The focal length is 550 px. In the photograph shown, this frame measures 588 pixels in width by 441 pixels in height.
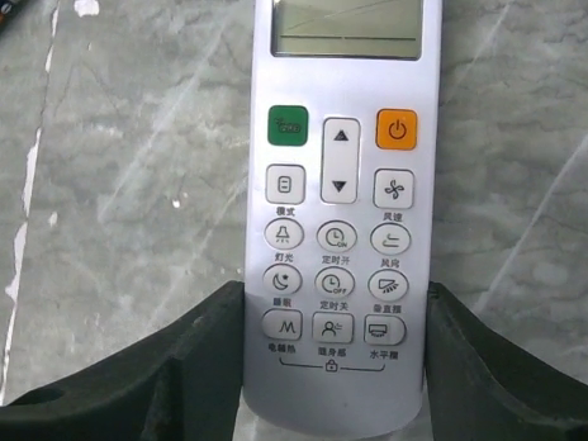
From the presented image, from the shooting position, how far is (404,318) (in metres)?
0.132

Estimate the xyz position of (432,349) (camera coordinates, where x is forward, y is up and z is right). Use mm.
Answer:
(116, -28, 30)

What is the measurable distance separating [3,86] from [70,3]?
3.1 cm

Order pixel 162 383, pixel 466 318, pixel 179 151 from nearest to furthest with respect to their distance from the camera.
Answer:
pixel 162 383 < pixel 466 318 < pixel 179 151

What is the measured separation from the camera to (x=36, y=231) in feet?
0.551

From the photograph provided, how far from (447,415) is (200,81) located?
0.365 ft

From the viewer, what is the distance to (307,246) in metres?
0.135

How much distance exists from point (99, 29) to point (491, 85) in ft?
0.366

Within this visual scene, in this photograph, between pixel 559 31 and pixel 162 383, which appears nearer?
pixel 162 383

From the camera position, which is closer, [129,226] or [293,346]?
[293,346]

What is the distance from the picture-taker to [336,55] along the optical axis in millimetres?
134

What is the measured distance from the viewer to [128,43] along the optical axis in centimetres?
16.1

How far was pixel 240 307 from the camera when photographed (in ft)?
0.430

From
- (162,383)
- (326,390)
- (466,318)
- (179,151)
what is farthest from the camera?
(179,151)

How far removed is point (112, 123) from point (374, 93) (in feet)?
0.254

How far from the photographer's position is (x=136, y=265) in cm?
16.5

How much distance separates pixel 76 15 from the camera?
16.2cm

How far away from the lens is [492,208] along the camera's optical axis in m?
0.151

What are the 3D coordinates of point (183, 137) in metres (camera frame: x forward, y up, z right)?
(0.161, 0.024, -0.031)

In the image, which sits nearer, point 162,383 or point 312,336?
point 162,383

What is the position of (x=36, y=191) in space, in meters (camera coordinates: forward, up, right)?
(0.167, 0.008, -0.074)

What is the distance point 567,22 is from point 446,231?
2.64 inches
